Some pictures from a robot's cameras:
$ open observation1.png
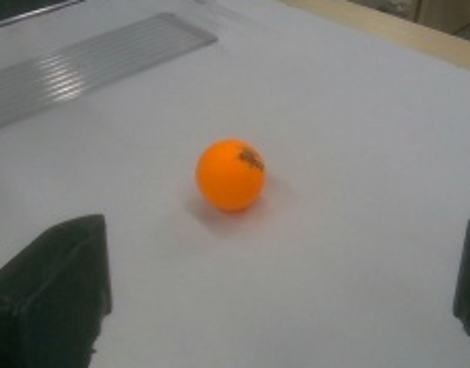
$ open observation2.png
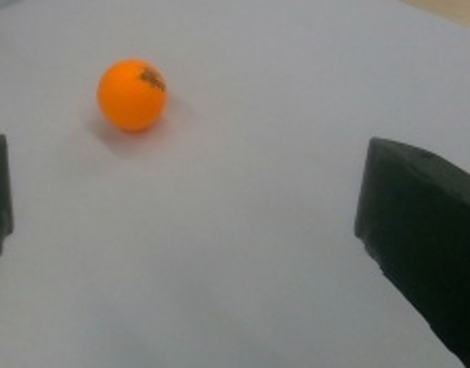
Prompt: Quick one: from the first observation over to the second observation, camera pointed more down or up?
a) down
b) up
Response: a

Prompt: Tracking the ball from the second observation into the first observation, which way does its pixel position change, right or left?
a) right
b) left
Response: a

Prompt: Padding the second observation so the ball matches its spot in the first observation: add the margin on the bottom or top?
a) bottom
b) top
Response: b

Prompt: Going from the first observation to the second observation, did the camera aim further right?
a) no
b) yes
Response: b

